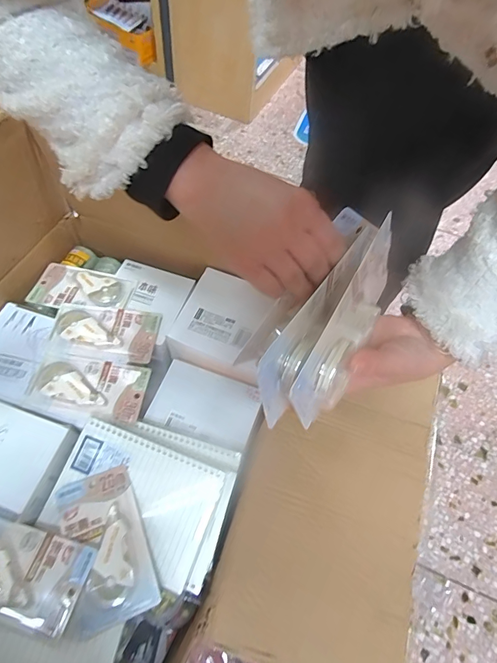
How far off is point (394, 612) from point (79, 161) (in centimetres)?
54.4

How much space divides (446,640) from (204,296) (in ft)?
2.329

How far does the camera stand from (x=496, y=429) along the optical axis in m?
0.866

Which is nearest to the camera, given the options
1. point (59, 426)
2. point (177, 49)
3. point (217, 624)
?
point (217, 624)

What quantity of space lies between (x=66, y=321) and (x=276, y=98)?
128.5 centimetres

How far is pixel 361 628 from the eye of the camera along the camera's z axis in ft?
1.416

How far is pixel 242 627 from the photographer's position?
417 millimetres

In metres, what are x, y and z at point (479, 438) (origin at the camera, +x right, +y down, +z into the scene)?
(0.499, 0.232, 0.853)

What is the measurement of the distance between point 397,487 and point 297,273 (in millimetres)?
360

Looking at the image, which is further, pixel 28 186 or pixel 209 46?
pixel 209 46

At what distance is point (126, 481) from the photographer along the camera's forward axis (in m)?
0.507

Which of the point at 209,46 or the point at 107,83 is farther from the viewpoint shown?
the point at 209,46

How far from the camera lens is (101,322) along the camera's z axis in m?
0.623

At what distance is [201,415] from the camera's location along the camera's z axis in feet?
1.921

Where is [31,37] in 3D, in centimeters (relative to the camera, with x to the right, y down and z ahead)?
(-13.7, -18.7, 25.0)

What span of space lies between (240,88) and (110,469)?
1.295m

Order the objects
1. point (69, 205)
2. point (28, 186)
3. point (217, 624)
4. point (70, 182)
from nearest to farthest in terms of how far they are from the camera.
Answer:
point (70, 182) → point (217, 624) → point (28, 186) → point (69, 205)

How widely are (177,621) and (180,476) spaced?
0.636 ft

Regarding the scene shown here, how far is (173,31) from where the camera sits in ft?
4.049

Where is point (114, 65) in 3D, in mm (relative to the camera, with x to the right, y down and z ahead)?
(-91, -180, 268)

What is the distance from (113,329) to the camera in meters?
0.622

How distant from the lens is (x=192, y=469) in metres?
0.512
